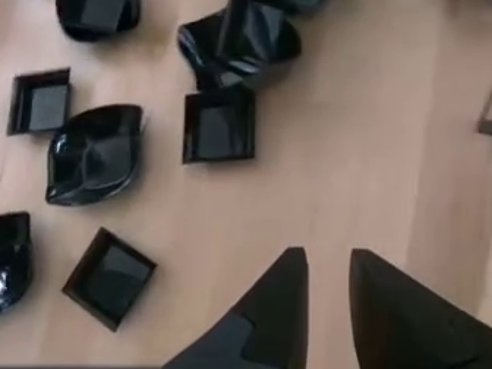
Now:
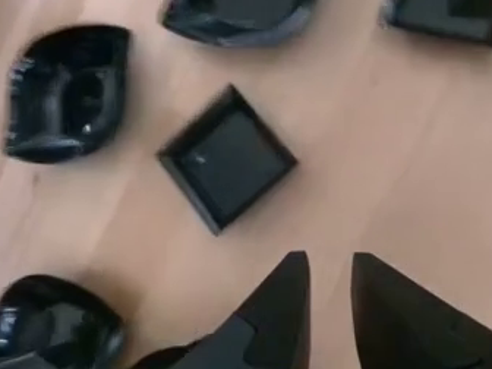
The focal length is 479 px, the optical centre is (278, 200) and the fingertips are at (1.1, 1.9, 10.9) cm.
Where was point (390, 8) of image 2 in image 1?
[186, 151]
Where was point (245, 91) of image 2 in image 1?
[113, 229]
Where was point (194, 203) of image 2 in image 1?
[95, 314]
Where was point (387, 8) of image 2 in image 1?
[185, 152]
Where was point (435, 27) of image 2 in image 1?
[216, 155]
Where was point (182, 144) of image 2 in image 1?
[80, 277]
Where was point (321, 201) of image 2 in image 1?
[178, 288]
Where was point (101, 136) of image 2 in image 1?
[21, 290]
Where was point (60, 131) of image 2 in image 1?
out of view
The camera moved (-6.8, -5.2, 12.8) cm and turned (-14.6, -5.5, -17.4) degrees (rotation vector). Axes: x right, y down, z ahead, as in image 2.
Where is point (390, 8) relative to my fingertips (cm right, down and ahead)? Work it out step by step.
In image 1: (186, 151)
Lens distortion: small
With the camera's turn undone = (186, 151) rotated by (14.6, 5.5, 17.4) degrees = (267, 4)
Disparity in x = 267 − 390 = -123 px
Pixels from centre = 267 − 278 = -11 px
Depth = (focal length × move right − pixels from centre × move ahead) ÷ disparity = (479 × (-6.8) − (-11) × 12.8) ÷ (-123) = (-3257.2 − (-140.8)) ÷ (-123) = -3116.4 ÷ (-123) = 25.3 cm
Right of the camera = (x − centre x) × depth ÷ focal length = (390 − 278) × 25.3 ÷ 479 = 5.9 cm
Down from the camera = (y − centre y) × depth ÷ focal length = (8 − 200) × 25.3 ÷ 479 = -10.1 cm
Offset = (right, down, depth) − fingertips = (5.9, -10.1, 25.3) − (1.1, 1.9, 10.9) = (4.8, -12.0, 14.4) cm
Would the fingertips close on that exact spot? no
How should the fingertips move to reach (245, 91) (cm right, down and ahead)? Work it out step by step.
In image 1: (113, 229)
Lens distortion: small
With the camera's turn undone = (113, 229) rotated by (14.6, 5.5, 17.4) degrees = (176, 64)
Disparity in x = 176 − 245 = -69 px
Pixels from centre = 176 − 278 = -102 px
Depth = (focal length × move right − pixels from centre × move ahead) ÷ disparity = (479 × (-6.8) − (-102) × 12.8) ÷ (-69) = (-3257.2 − (-1305.6)) ÷ (-69) = -1951.6 ÷ (-69) = 28.3 cm
Right of the camera = (x − centre x) × depth ÷ focal length = (245 − 278) × 28.3 ÷ 479 = -1.9 cm
Down from the camera = (y − centre y) × depth ÷ focal length = (91 − 200) × 28.3 ÷ 479 = -6.4 cm
Offset = (right, down, depth) − fingertips = (-1.9, -6.4, 28.3) − (1.1, 1.9, 10.9) = (-3.0, -8.3, 17.4) cm
Would the fingertips close on that exact spot? no
